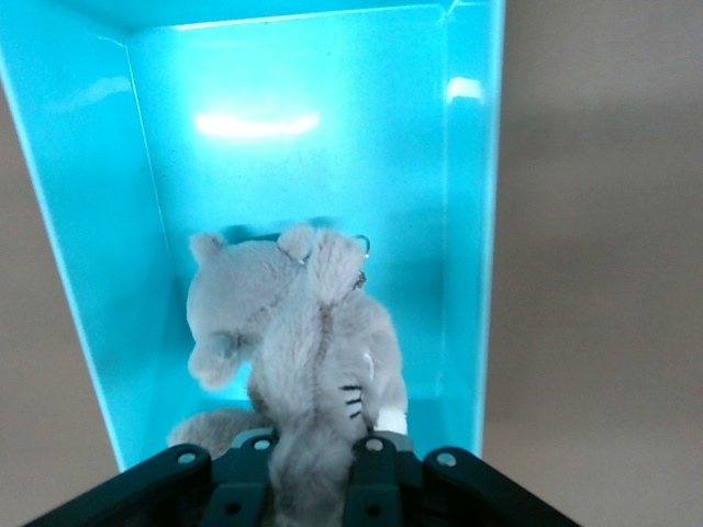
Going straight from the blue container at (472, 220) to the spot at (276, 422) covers 6.4 inches.
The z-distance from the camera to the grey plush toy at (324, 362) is 5.4 inches.
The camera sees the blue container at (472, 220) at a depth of 9.6 inches.
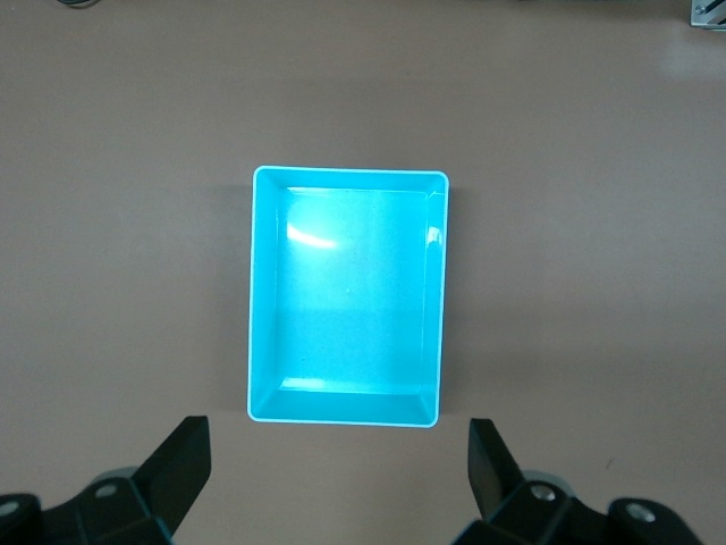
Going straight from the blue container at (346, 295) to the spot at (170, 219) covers 11.1 inches.
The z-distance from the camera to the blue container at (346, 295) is 25.5 inches.
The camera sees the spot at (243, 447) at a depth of 25.8 inches.
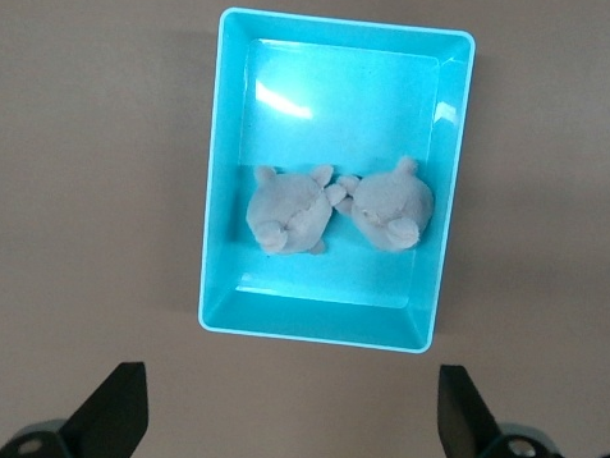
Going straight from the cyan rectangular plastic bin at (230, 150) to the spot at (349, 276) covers 8.2 inches.
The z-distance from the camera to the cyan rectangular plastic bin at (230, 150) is 21.4 inches.
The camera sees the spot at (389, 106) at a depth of 22.2 inches.
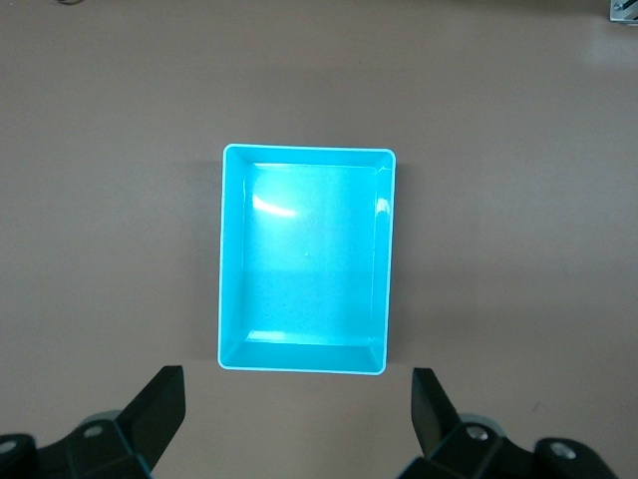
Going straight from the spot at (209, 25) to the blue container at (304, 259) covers 16.3 inches.
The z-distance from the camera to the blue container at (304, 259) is 25.4 inches.
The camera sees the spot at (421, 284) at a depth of 25.5 inches.
